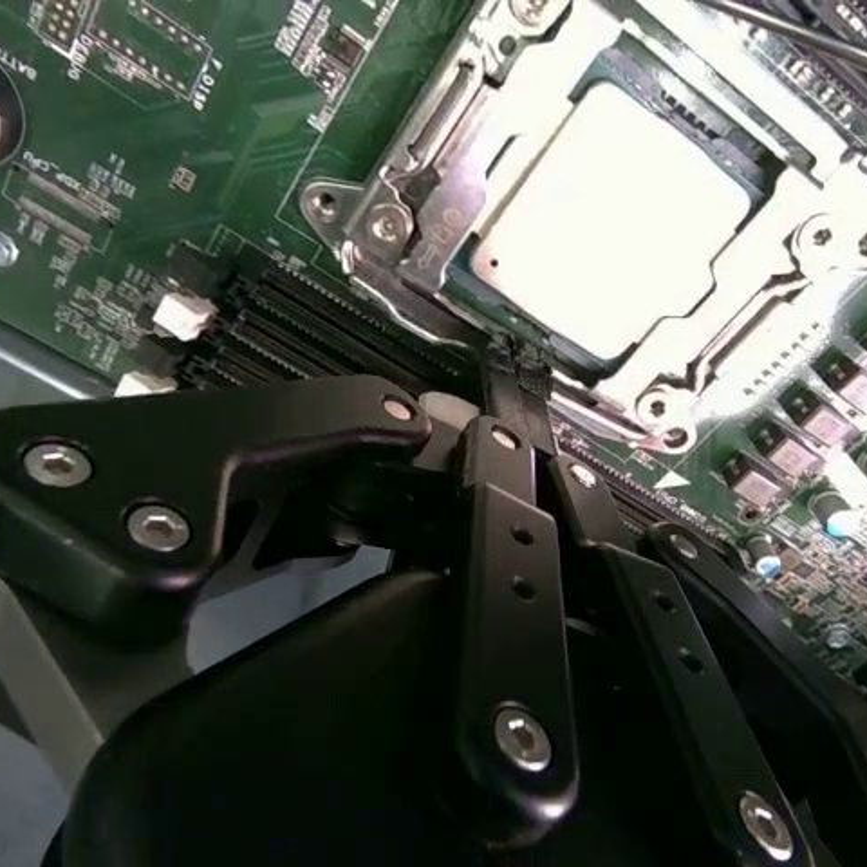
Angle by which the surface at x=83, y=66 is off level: 1 degree
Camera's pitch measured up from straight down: 32 degrees
